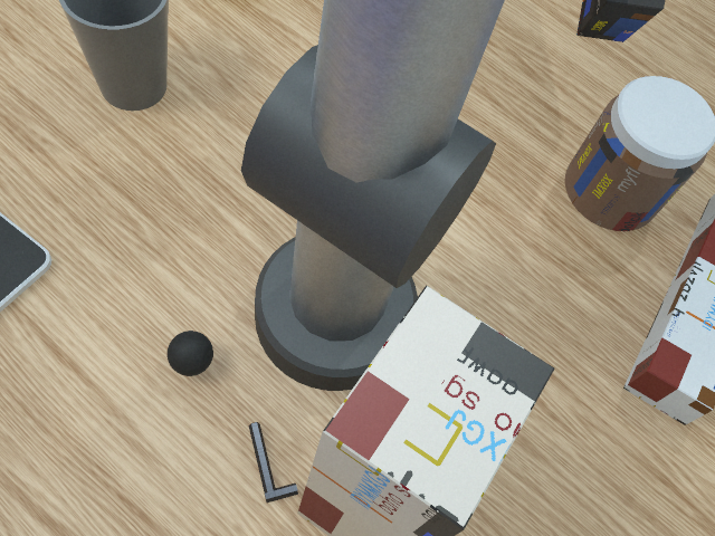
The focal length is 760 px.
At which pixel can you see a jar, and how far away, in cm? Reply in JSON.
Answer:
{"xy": [640, 153], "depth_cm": 50.7}

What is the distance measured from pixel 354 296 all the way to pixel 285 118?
12.6 centimetres

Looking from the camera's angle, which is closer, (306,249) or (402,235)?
(402,235)

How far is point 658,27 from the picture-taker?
0.696m

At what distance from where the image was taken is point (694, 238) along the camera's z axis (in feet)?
1.908

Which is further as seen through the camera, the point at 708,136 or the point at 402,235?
the point at 708,136

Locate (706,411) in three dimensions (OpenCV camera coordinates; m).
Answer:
(0.228, 0.094, 0.492)

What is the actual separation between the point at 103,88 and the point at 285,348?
250 millimetres

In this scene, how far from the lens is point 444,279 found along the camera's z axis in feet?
1.800

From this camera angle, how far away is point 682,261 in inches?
22.67

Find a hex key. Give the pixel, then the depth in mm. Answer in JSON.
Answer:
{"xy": [266, 469], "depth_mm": 466}

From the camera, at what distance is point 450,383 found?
308 mm

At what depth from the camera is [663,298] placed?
1.850ft

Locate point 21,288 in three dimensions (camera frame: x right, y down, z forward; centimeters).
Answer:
(-22.0, 1.4, 50.0)

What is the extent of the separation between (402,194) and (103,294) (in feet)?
0.907

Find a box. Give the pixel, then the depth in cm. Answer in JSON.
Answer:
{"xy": [422, 427], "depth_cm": 29.9}

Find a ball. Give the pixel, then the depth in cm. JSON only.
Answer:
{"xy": [190, 353], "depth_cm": 47.2}

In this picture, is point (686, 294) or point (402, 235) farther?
point (686, 294)

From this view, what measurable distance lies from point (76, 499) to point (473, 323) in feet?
0.905

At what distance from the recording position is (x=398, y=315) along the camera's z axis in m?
0.493

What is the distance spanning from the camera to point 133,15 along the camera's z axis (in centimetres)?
56.4
